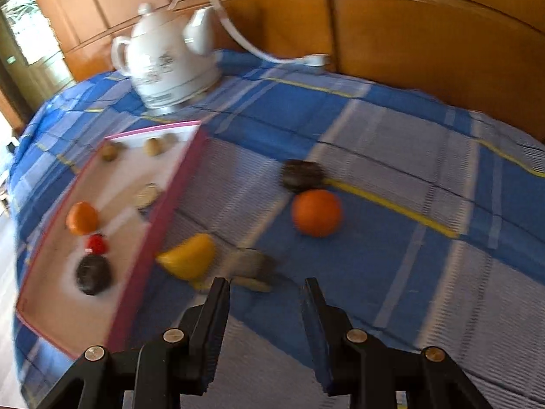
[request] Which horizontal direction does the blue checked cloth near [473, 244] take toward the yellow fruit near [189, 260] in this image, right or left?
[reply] left
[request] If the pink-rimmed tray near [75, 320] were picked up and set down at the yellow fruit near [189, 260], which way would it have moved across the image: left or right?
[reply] right
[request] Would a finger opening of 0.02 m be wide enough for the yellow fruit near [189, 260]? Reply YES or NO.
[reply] NO
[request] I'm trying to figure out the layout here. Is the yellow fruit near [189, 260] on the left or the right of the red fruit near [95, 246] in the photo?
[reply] right
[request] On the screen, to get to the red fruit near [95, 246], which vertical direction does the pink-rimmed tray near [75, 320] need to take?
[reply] up
